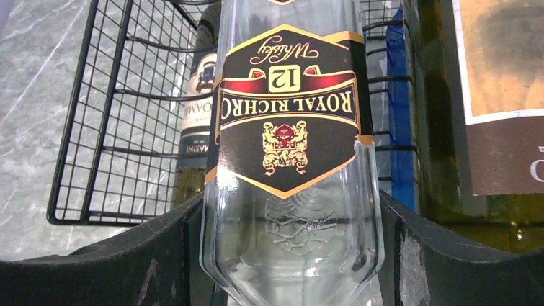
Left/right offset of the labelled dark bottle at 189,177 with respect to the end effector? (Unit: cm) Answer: 8.6 to the left
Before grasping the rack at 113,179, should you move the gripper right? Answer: no
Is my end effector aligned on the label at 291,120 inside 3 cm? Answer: no
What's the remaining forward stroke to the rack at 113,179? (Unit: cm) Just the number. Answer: 11.6
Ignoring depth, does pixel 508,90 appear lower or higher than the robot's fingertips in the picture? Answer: higher
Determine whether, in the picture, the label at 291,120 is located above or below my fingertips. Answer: above
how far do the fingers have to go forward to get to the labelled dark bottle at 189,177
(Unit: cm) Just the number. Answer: 5.9
